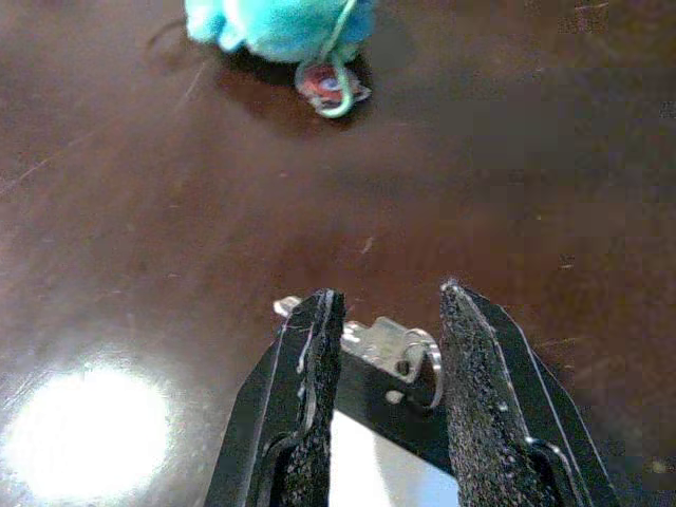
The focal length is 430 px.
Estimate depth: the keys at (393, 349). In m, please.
About 0.132 m.
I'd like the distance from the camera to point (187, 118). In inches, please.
That's 7.4 in.
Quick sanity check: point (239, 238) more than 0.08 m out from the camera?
yes
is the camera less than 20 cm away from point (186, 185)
yes
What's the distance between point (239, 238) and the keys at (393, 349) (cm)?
About 7.0 cm apart.
